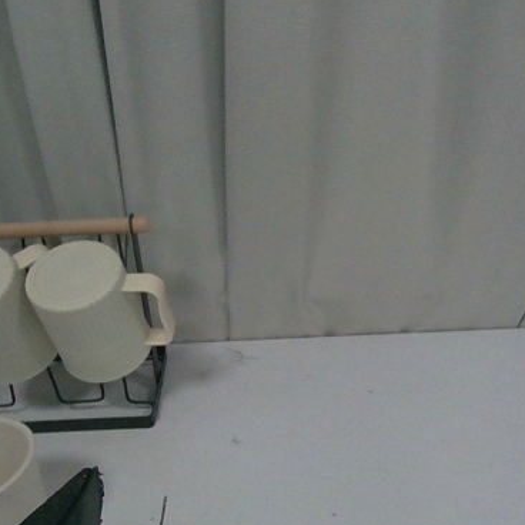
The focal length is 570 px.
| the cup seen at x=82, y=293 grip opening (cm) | 9 |
